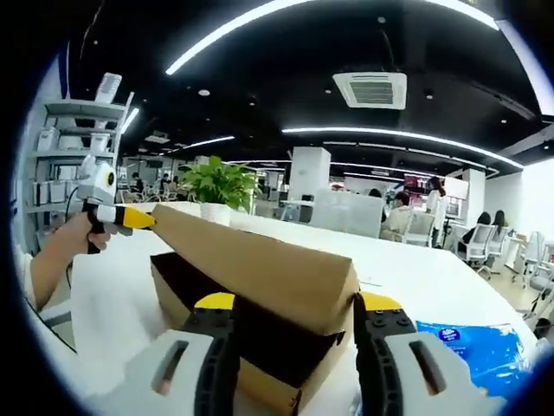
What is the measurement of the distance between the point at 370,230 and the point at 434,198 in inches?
91.10

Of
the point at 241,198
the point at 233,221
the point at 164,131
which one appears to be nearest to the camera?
the point at 241,198

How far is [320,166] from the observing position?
16.784ft

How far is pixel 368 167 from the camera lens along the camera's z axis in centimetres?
510.5

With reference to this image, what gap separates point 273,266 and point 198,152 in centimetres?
634.0

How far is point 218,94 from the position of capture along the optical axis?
8.968 ft

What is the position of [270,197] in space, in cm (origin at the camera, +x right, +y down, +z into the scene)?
(-65.9, -43.4, 552.8)

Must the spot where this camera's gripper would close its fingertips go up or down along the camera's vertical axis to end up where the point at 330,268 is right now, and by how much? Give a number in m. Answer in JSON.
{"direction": "up", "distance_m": 0.027}

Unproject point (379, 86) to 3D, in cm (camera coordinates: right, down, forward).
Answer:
(115.6, -165.6, 178.6)

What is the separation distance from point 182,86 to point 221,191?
10.336ft

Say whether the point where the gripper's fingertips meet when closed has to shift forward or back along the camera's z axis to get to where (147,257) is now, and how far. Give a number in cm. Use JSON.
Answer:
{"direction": "forward", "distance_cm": 24.9}

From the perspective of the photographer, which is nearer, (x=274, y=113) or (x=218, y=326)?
(x=218, y=326)

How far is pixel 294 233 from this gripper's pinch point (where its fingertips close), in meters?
0.80

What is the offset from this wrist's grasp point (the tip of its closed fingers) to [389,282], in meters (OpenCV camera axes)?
(0.258, 0.141, 0.301)

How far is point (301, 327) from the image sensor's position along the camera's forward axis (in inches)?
2.94

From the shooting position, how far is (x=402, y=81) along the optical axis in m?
1.51

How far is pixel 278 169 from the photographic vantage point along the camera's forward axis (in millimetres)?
5470

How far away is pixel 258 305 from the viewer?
87mm

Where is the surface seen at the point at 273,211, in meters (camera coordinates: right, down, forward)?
(-0.552, -0.011, 5.279)

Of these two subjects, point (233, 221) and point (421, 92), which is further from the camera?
point (421, 92)

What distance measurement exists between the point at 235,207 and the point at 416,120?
11.926 ft

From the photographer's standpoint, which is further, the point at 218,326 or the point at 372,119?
the point at 372,119

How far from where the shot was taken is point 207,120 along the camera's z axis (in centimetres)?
380.2

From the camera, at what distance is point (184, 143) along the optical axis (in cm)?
489.5

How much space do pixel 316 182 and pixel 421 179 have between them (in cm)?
297.5

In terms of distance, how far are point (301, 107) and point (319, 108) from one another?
35.9 cm

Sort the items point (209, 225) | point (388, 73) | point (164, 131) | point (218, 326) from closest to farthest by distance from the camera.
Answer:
point (218, 326)
point (209, 225)
point (388, 73)
point (164, 131)
